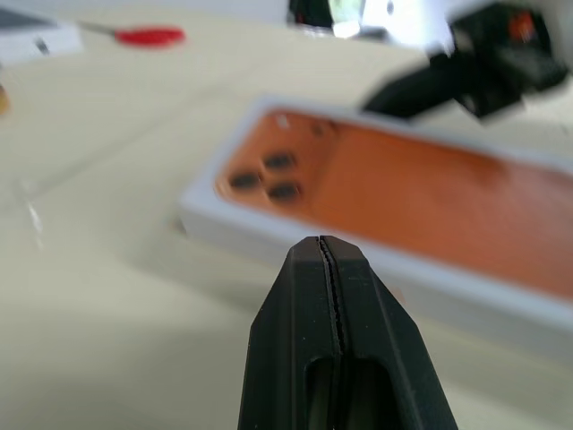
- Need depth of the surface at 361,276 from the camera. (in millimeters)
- 71 mm
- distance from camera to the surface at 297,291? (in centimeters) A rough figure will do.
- 7 cm
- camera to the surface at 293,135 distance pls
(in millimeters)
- 191 mm
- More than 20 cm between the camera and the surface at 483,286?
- no
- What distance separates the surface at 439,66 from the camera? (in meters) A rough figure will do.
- 0.21 m
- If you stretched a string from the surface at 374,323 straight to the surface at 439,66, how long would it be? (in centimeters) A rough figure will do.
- 20 cm
